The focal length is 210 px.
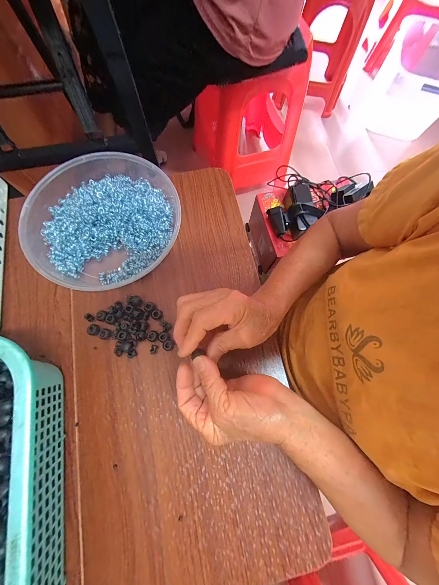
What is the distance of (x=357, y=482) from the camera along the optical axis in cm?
19.8

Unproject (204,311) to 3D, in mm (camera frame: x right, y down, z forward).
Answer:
(-15, 19, 203)

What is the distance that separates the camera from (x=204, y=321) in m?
0.200

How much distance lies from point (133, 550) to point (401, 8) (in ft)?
8.836

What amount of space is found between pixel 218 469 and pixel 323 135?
1572mm

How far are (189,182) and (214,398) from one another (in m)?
0.351

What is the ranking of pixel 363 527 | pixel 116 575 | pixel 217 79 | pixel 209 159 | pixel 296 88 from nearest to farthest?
pixel 363 527 < pixel 116 575 < pixel 217 79 < pixel 296 88 < pixel 209 159

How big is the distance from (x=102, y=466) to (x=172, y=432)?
3.59 inches

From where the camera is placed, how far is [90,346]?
0.969 ft

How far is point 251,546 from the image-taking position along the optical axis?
243 mm

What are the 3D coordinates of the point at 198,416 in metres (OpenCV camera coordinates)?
(-0.021, 0.126, 0.210)

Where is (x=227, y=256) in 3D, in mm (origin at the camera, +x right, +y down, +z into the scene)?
(14, -60, 339)

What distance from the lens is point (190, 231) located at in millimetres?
351

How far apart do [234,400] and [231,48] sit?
698 millimetres

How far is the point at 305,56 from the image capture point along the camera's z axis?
1.861 feet

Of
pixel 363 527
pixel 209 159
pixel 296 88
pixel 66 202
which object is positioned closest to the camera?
pixel 363 527

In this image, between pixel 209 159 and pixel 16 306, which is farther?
pixel 209 159

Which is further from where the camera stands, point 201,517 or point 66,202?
point 66,202

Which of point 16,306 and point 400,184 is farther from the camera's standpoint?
point 16,306

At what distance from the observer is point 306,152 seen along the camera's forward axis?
3.775ft

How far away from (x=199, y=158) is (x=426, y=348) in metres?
1.224

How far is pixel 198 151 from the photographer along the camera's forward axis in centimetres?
105.3

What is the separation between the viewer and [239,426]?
0.187 metres
